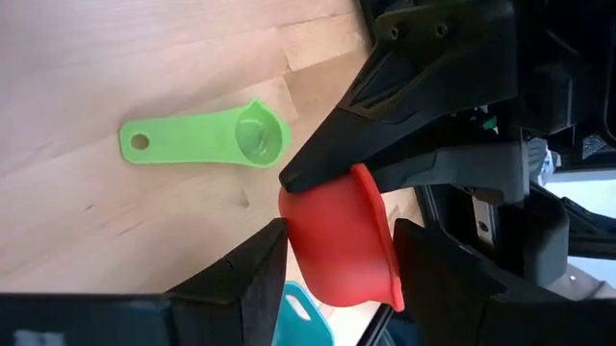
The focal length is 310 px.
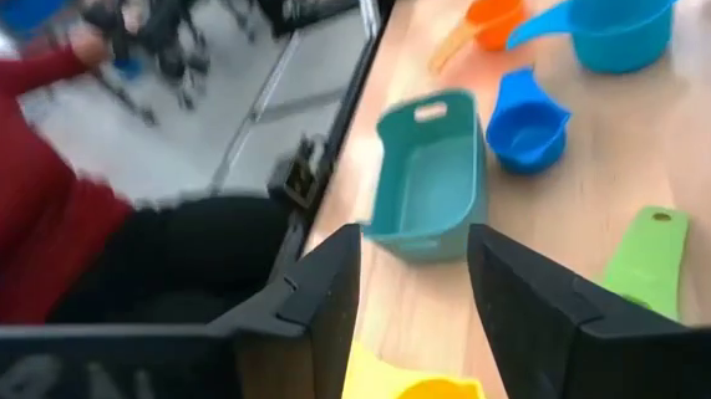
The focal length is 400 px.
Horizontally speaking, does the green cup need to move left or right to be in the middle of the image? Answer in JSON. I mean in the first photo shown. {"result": "right"}
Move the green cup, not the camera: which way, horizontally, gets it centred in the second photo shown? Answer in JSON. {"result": "left"}
